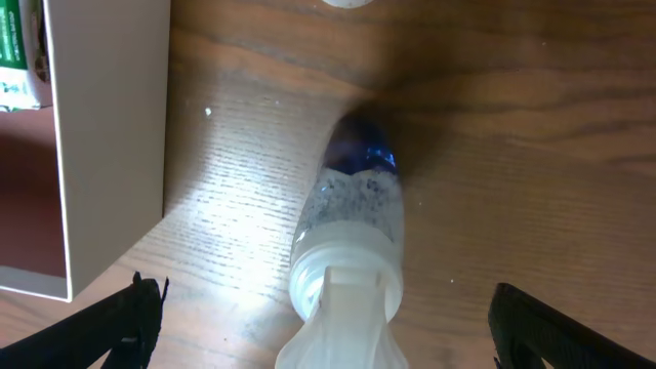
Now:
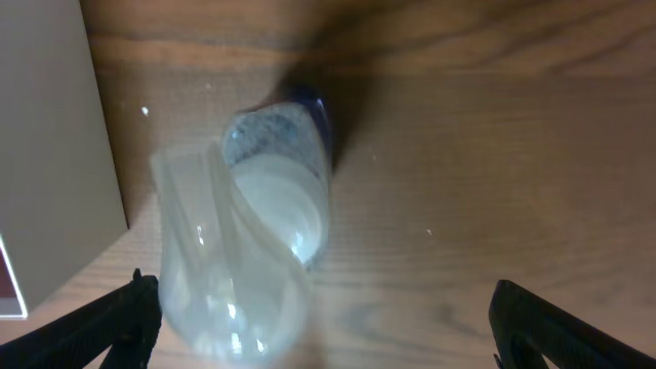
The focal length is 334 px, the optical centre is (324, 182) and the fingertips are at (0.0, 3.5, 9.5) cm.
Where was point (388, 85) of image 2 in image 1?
[451, 140]
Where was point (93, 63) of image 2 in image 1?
[169, 57]
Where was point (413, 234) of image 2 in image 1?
[435, 280]
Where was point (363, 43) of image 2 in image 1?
[439, 97]
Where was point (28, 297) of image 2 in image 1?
[75, 278]
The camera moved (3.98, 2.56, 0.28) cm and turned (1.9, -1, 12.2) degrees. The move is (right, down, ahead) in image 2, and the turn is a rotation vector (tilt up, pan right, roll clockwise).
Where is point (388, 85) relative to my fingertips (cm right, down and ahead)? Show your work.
In image 1: (451, 140)
Lens distortion: small
Corrected for the turn = (451, 140) rotated by (-1.9, 1, -12.2) degrees = (446, 124)
Parallax in x = 446 − 388 = 58 px
Pixels from centre = 446 − 324 = 122 px
Depth = (focal length × move right − pixels from centre × move ahead) / parallax = (334 × 3.98 − 122 × 0.28) / 58 = (1329.32 − 34.16) / 58 = 1295.16 / 58 = 22.3 cm
Right of the camera = (x − centre x) × depth / focal length = (388 − 324) × 22.3 / 334 = 4.3 cm
Down from the camera = (y − centre y) × depth / focal length = (85 − 182) × 22.3 / 334 = -6.5 cm
Offset = (right, down, depth) − fingertips = (4.3, -6.5, 22.3) − (0.0, 3.5, 9.5) = (4.3, -10.0, 12.8) cm
Between the fingers? no
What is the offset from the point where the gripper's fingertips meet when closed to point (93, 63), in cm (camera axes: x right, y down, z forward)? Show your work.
In image 1: (169, 57)
Lens distortion: small
Corrected for the turn = (169, 57) rotated by (-1.9, 1, -12.2) degrees = (156, 105)
Parallax in x = 156 − 93 = 63 px
Pixels from centre = 156 − 324 = -168 px
Depth = (focal length × move right − pixels from centre × move ahead) / parallax = (334 × 3.98 − (-168) × 0.28) / 63 = (1329.32 − (-47.04)) / 63 = 1376.36 / 63 = 21.8 cm
Right of the camera ≈ -15.3 cm
Down from the camera ≈ -8.0 cm
Offset = (right, down, depth) − fingertips = (-15.3, -8.0, 21.8) − (0.0, 3.5, 9.5) = (-15.3, -11.5, 12.3) cm
Between the fingers? no
